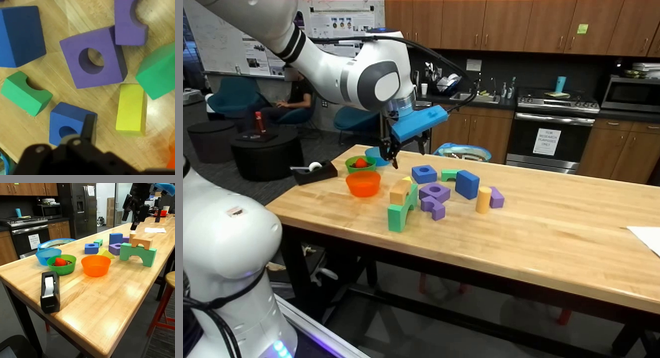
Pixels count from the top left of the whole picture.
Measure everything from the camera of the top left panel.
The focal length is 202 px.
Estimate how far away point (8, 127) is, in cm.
45.2
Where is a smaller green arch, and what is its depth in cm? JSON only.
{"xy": [27, 93], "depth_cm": 34.6}
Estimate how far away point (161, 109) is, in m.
0.33
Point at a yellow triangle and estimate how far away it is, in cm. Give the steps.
Position in the image: (131, 107)
Endpoints: (130, 135), (133, 83)
Span in pixels = sqrt((133 - 130)**2 + (135 - 83)**2) = 52 px
True span ~ 8.3 cm
Depth = focal length * true span / span in pixels = 202 * 8.3 / 52 = 32.2 cm
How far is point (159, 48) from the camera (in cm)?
27.6
